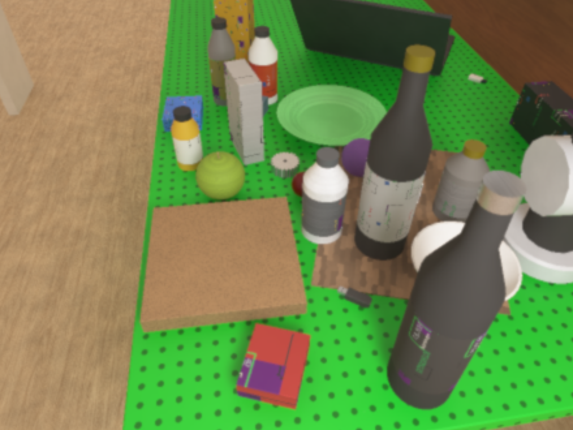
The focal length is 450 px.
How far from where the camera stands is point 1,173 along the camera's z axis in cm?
174.8

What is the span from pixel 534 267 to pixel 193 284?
1.524ft

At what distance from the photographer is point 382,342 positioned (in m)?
0.568

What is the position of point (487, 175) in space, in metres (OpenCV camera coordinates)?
(0.149, -0.029, 0.329)

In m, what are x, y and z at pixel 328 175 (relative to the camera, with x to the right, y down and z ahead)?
(0.057, -0.053, 0.601)

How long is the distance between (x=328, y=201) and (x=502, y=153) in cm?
43.1

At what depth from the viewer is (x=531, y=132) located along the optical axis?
0.848 metres

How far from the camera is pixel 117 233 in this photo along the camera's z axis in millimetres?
1533

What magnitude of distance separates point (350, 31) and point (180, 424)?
2.808 ft

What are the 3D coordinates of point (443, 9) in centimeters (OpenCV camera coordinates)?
(56.5, -73.7, 158.0)

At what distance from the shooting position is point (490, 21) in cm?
131.2

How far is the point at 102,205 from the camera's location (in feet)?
5.348

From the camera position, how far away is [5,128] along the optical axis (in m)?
1.963

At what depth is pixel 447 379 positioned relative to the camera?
0.459m

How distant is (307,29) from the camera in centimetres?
105.6
